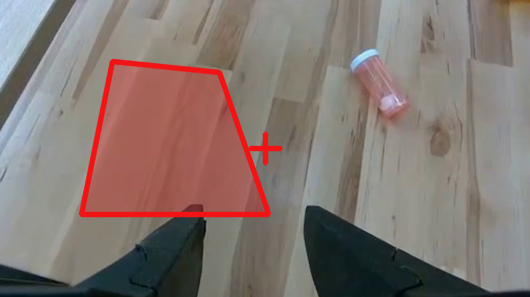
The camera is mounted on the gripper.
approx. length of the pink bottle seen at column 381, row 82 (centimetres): 7
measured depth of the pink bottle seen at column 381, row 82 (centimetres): 30
